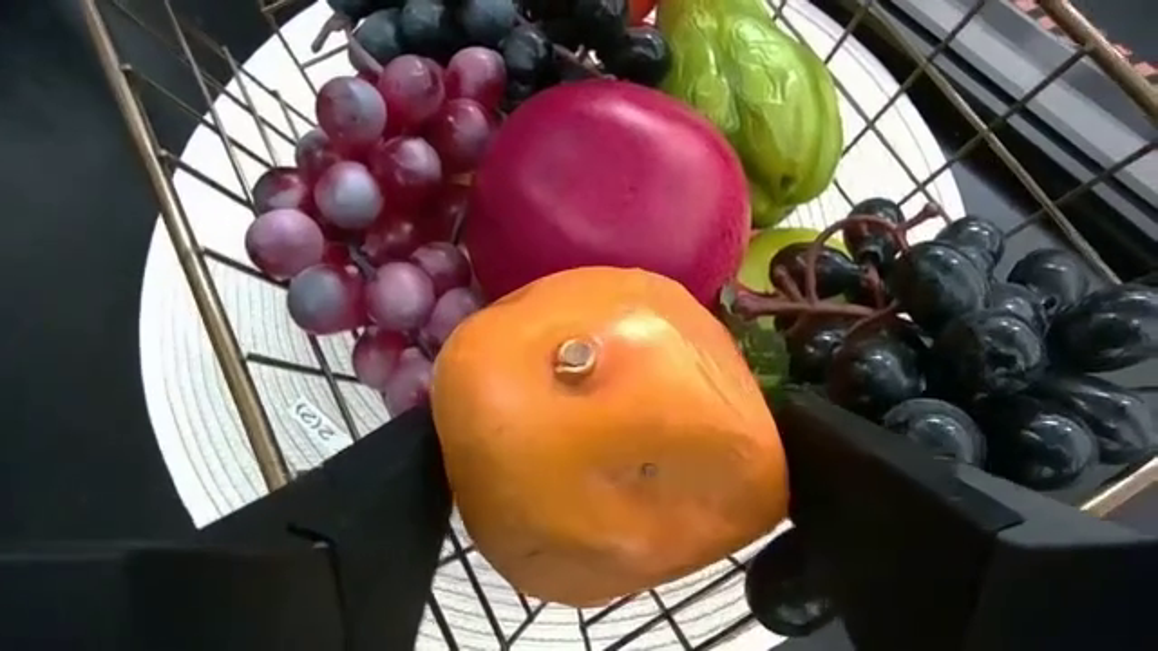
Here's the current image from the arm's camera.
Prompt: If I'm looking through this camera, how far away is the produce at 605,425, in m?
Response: 0.081 m

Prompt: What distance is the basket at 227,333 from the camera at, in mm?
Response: 134 mm

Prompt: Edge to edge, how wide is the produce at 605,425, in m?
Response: 0.047 m

